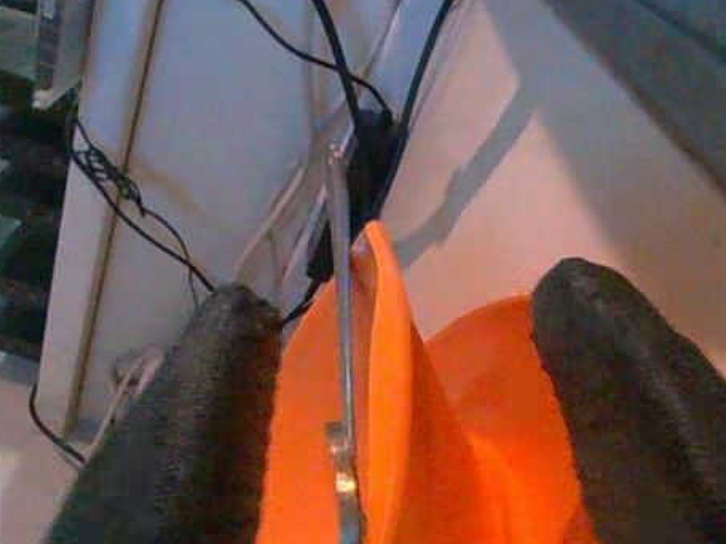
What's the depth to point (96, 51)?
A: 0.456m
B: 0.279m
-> A: 0.456m
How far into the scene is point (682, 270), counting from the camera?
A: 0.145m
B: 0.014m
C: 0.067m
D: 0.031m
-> A: 0.145m
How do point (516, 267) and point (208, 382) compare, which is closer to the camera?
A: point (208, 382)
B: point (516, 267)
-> A: point (208, 382)
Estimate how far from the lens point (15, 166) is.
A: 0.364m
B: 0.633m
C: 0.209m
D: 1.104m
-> B: 0.633m
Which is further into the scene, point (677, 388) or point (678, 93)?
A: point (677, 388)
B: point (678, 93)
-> B: point (678, 93)
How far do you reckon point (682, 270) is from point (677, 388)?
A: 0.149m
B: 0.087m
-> B: 0.087m
